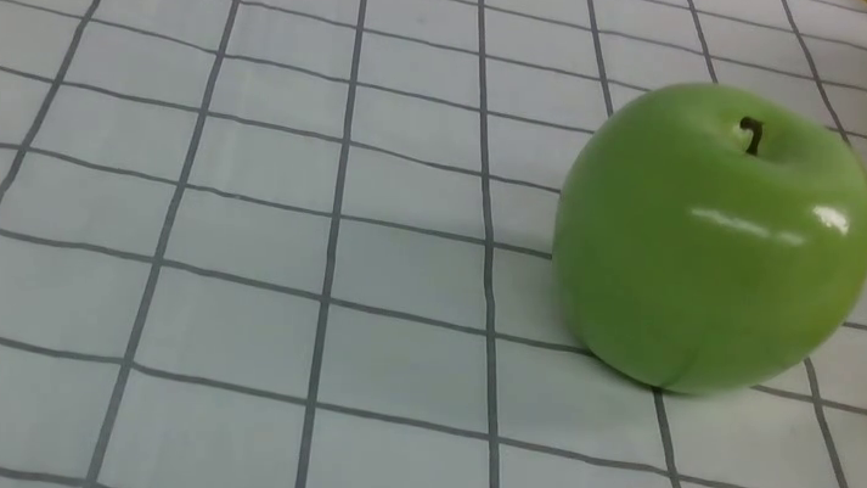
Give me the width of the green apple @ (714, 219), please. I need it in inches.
3.0 in

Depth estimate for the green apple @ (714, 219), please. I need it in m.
0.259 m

